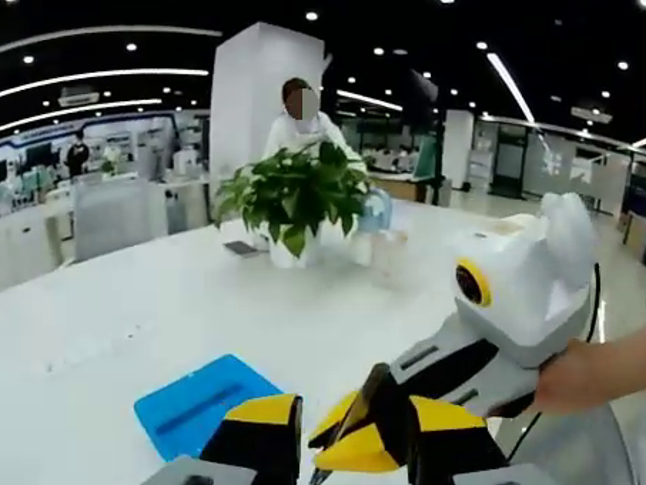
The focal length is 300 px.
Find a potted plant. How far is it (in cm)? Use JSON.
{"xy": [284, 194], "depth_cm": 64.8}
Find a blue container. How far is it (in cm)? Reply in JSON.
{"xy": [183, 414], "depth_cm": 31.3}
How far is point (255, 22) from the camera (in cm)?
258.3
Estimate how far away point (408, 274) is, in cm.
80.8
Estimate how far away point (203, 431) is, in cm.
29.7
